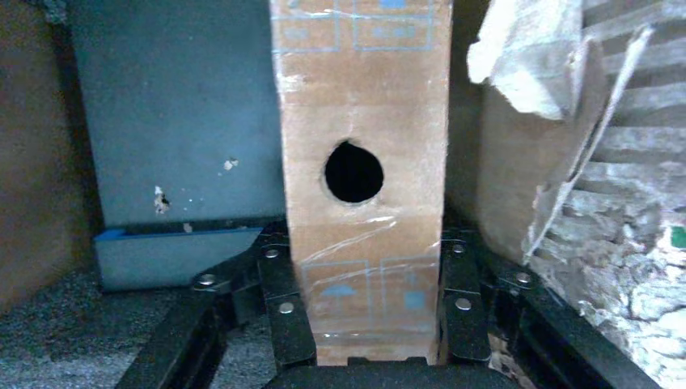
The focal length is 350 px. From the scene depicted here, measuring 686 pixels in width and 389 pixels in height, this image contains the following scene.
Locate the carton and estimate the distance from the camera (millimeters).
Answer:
[49,161], 240 millimeters

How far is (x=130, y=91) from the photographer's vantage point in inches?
9.11

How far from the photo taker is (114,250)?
23.5 centimetres

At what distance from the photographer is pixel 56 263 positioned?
24.8 cm

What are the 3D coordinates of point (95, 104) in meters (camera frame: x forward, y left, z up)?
(0.233, 0.166, 0.062)

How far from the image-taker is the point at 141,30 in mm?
224

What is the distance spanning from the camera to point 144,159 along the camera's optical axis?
0.790 feet

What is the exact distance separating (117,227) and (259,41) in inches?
6.39

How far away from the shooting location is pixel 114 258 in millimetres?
235

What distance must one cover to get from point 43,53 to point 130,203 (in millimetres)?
111

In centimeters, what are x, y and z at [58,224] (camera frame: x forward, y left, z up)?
(24.9, 20.4, -1.8)

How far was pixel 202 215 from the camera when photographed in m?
0.250

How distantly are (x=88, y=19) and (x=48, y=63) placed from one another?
0.044 m

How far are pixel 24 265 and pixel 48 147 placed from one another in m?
0.079

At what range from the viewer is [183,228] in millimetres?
251
